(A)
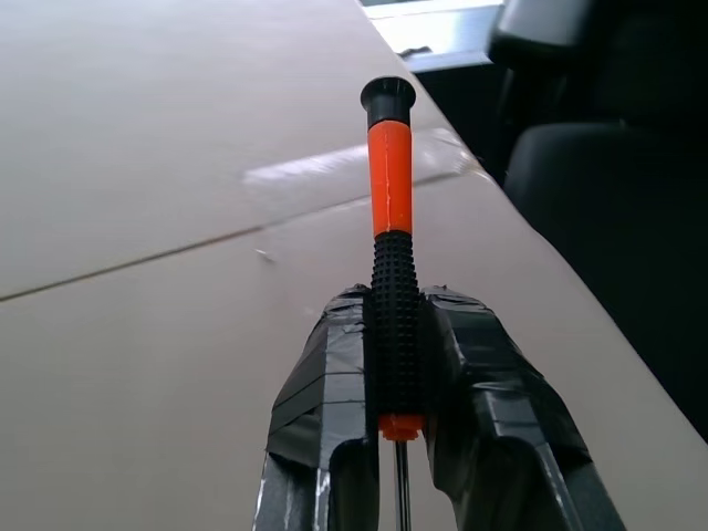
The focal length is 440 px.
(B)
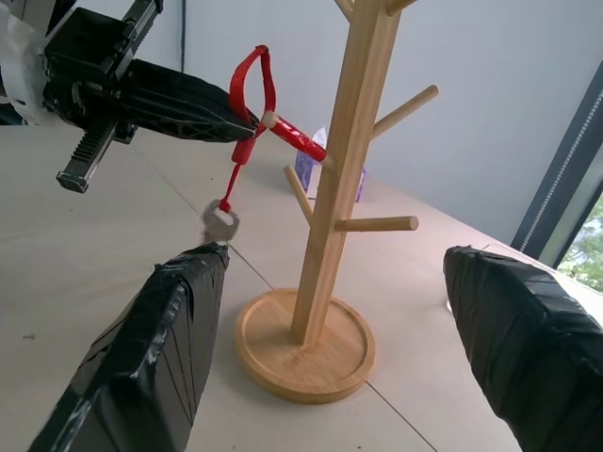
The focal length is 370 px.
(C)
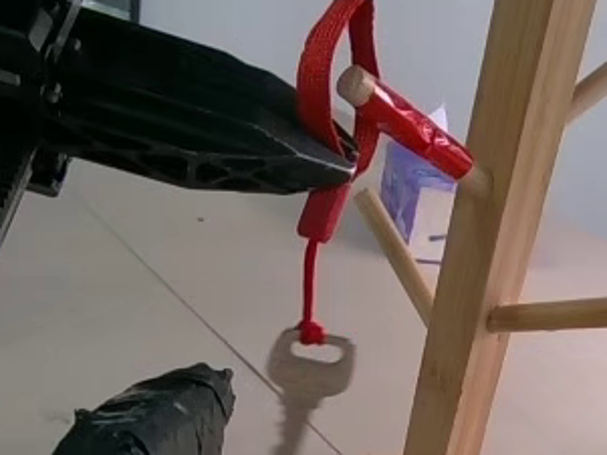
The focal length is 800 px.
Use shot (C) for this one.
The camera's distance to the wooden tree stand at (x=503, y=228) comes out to 0.210m.
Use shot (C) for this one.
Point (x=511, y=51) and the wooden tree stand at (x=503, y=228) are 0.045m apart.
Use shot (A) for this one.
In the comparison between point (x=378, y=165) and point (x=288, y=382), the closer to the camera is point (x=288, y=382).
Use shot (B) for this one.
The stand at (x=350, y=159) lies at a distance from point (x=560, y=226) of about 0.828m.
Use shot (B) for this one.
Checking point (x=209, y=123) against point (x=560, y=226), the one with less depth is point (x=209, y=123).
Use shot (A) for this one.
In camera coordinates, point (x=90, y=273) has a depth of 0.196m.
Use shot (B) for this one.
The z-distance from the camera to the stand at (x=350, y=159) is 0.216m.
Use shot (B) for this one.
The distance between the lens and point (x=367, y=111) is 0.210m.
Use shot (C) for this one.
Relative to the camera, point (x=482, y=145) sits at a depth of 0.211m.
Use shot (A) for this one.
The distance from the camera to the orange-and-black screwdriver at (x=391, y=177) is 0.105m.
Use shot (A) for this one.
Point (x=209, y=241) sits 0.206m from the camera.
